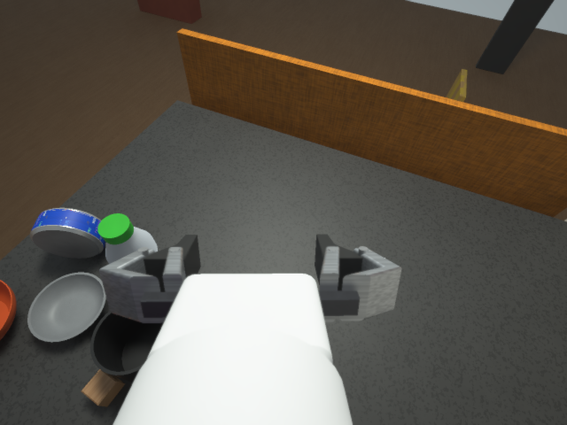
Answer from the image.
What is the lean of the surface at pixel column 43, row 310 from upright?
43°
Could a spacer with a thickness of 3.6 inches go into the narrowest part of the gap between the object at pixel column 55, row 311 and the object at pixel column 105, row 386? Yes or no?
No
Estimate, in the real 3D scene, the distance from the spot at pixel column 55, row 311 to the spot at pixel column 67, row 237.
3.8 inches
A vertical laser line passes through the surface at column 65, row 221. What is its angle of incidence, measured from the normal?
18°
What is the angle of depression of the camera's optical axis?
54°
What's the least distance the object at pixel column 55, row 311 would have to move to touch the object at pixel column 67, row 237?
1.2 inches
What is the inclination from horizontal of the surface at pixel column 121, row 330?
90°
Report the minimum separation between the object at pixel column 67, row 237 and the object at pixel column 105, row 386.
6.2 inches
